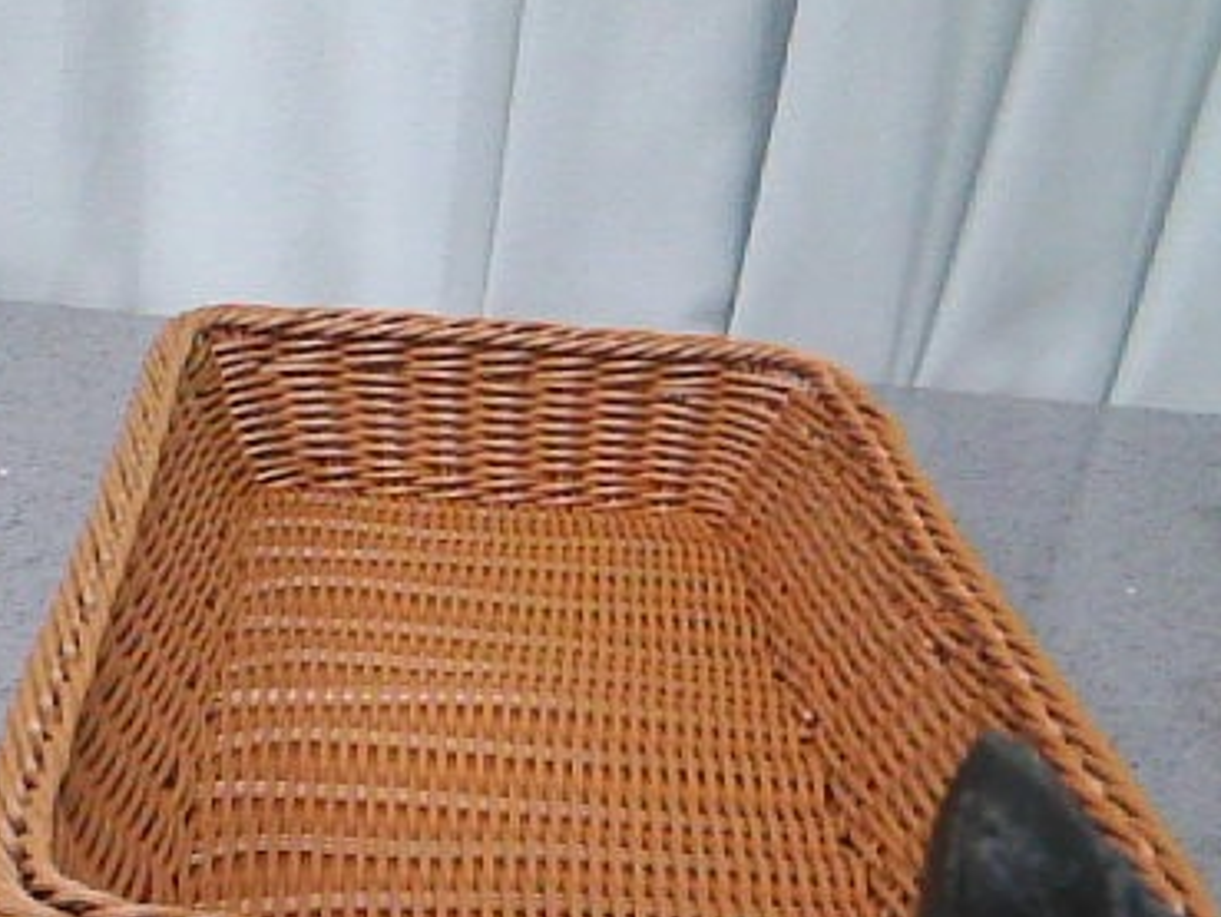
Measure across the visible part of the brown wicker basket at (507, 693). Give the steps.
True span ≈ 24.3 cm
Edges: (15, 703), (1096, 734)
Span in the image = √((1096 − 15)² + (734 − 703)²) = 1081 px
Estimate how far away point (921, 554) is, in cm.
45.9
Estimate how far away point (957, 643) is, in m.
0.43
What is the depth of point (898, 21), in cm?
68.8
